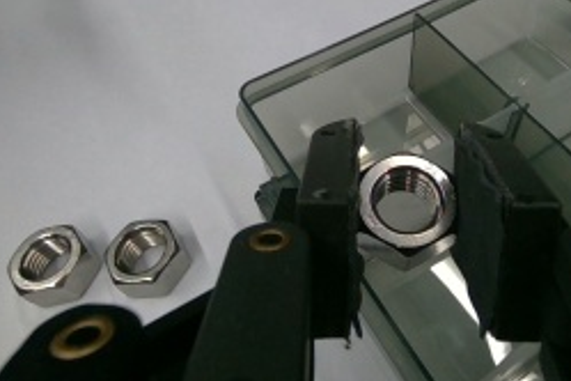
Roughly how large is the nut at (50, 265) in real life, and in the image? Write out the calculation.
Actual size ≈ 2.4 cm
Endpoints: (25, 240), (80, 295)
Apparent size = √((80 - 25)² + (295 - 240)²) = 78 px
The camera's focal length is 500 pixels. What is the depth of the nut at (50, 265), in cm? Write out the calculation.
Depth = focal length · actual size / apparent size = 500 · 2.4 / 78 = 15.4 cm
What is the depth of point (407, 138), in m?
0.180
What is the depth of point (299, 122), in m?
0.161
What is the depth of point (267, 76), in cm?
14.5
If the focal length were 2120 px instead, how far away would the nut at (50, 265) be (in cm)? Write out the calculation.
Depth = focal length · actual size / apparent size = 2120 · 2.4 / 78 = 65.2 cm
